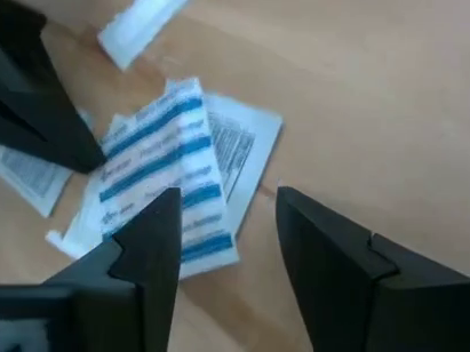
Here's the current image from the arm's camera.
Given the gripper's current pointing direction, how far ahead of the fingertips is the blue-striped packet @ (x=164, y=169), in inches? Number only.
1.2
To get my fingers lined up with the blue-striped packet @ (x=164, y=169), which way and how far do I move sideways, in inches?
left: 0.9
